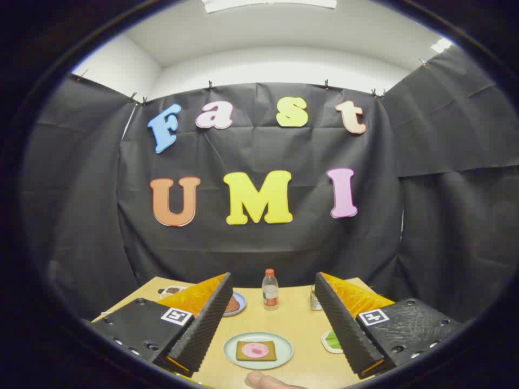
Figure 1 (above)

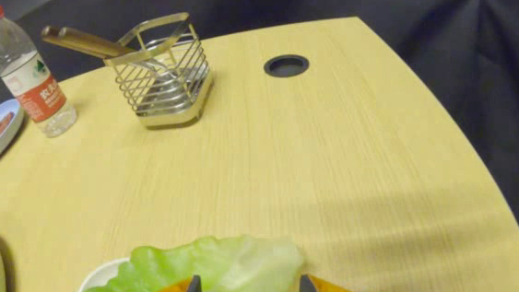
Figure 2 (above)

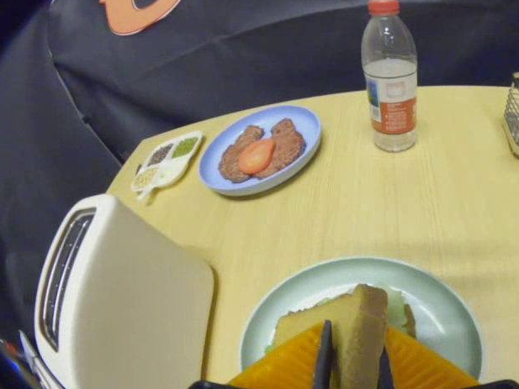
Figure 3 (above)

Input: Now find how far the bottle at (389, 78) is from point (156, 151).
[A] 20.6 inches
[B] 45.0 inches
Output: [A]
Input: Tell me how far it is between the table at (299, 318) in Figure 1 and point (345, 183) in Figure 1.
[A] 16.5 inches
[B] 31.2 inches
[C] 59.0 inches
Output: [B]
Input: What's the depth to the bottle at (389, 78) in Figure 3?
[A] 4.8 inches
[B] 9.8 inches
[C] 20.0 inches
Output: [B]
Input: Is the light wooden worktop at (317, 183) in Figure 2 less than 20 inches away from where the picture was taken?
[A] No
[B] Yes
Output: [B]
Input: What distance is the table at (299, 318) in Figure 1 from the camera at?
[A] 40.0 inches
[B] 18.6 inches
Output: [B]
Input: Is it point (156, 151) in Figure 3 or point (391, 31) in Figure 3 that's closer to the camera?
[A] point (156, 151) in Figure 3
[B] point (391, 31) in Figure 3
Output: [B]
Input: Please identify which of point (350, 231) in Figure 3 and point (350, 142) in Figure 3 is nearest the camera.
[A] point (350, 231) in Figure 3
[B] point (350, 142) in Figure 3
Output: [A]
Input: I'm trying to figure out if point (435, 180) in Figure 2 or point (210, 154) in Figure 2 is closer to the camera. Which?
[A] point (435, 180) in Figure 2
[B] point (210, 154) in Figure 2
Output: [A]
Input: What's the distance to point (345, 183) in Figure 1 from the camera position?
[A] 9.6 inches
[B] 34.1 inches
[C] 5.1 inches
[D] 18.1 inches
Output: [B]
